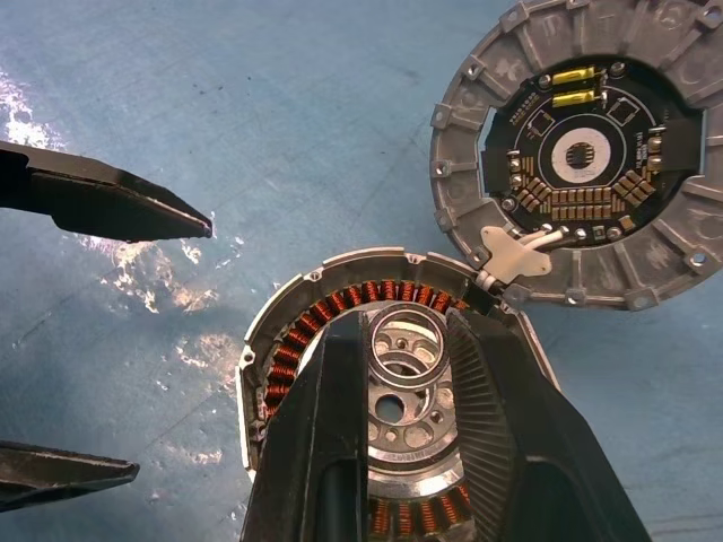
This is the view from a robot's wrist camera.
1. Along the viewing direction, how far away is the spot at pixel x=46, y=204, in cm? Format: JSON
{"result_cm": 14.3}
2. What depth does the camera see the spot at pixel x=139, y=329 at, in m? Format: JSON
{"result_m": 0.180}
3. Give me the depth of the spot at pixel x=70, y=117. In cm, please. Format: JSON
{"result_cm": 24.0}
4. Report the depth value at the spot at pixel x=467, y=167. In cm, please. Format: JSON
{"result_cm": 14.3}
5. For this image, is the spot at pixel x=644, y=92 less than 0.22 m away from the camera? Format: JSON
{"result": true}
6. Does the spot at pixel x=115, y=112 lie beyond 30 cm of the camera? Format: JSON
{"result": false}
